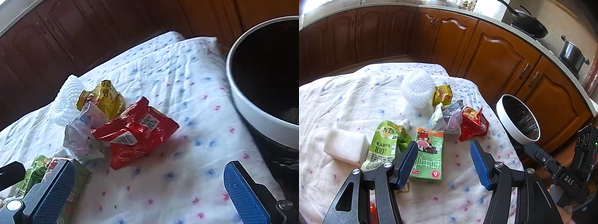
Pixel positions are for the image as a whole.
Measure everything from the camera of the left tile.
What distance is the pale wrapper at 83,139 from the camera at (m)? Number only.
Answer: 0.222
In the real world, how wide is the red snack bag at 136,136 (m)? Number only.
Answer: 0.070
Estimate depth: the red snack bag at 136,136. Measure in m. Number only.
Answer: 0.202
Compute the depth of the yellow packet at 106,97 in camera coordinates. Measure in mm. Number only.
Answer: 279
